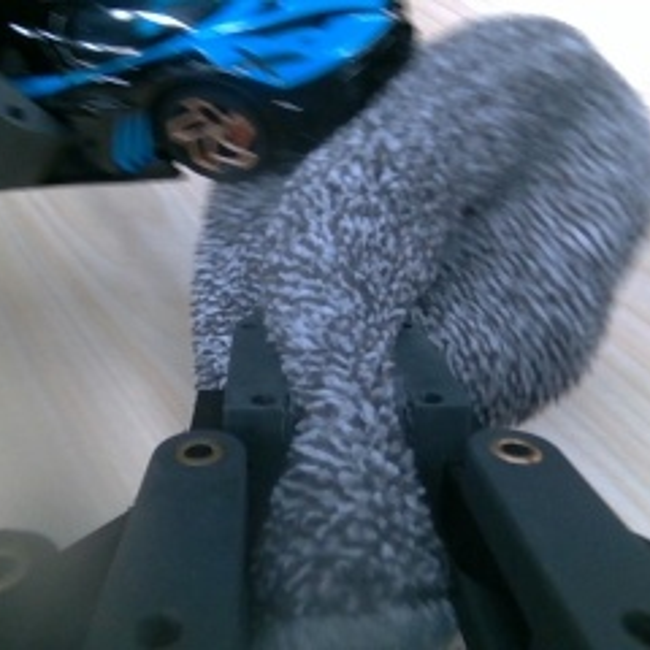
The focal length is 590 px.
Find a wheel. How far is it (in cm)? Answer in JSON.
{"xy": [218, 136], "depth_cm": 11.0}
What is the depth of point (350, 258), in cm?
8.8
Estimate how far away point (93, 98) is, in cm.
11.1
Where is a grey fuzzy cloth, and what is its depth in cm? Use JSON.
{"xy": [459, 220], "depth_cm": 10.0}
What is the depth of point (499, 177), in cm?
10.1
